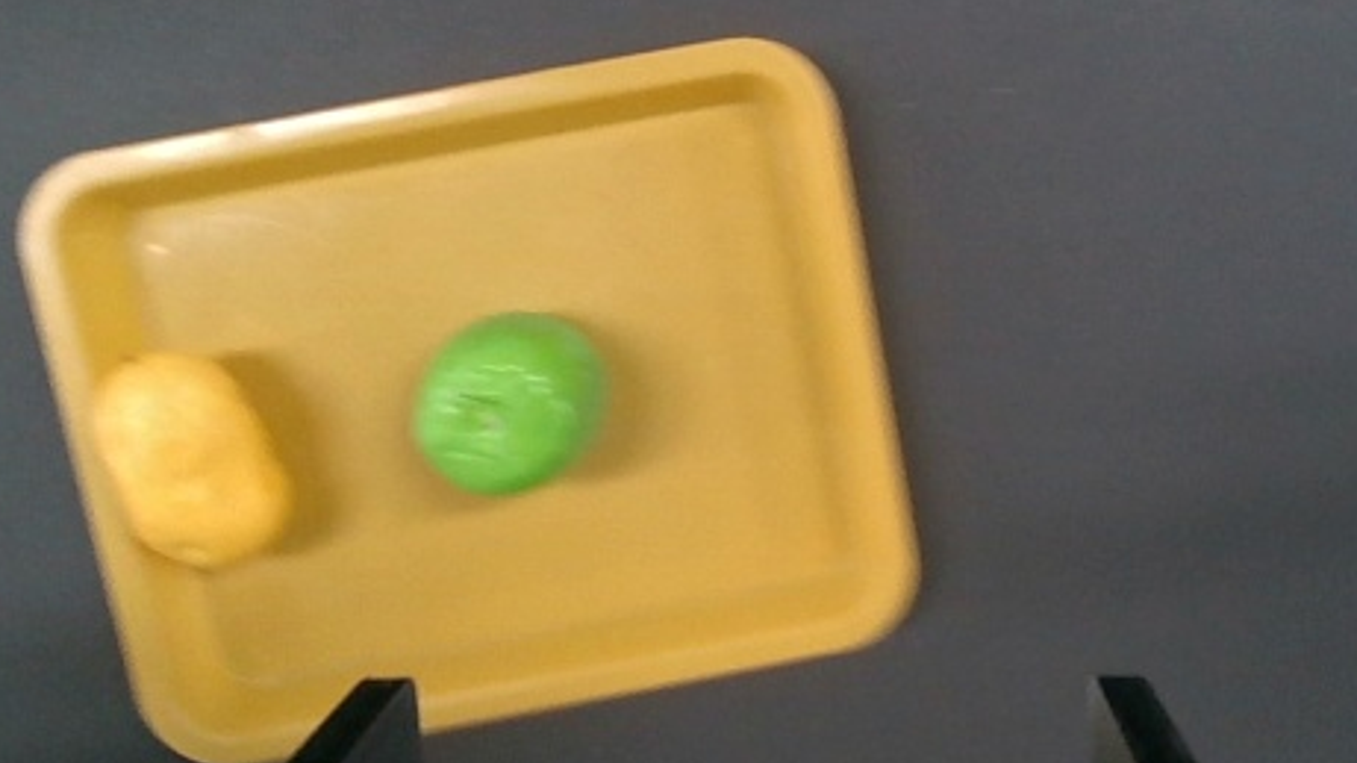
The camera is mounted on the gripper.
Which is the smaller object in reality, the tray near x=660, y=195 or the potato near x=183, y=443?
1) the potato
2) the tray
1)
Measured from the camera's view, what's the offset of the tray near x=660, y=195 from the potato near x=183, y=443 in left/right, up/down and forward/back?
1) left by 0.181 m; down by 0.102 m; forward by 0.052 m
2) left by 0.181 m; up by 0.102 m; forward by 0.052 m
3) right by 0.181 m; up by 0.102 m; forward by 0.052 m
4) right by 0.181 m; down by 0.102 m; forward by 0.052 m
3)
